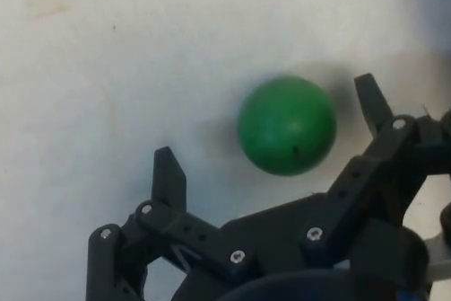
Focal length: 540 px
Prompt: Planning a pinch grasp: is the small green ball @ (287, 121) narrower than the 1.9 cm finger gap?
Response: nope

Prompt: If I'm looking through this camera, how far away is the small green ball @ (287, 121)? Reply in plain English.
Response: 22.4 cm.

